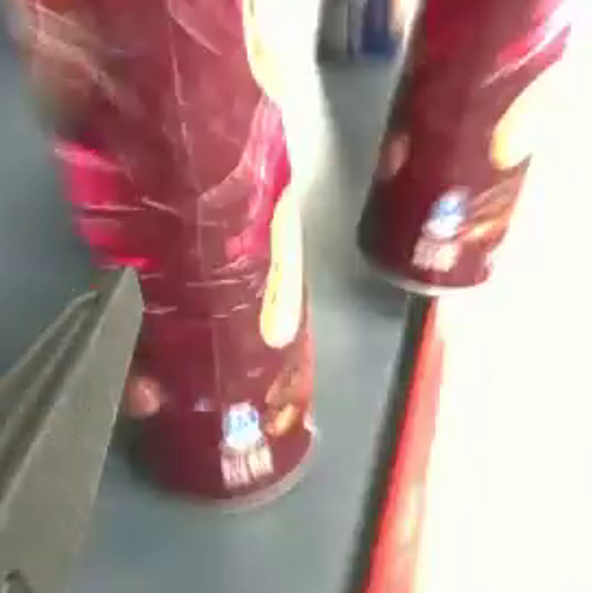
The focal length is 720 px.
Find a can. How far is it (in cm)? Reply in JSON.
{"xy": [493, 22], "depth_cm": 25.7}
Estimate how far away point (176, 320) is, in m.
0.209
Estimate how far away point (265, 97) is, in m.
0.180
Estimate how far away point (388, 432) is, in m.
0.284
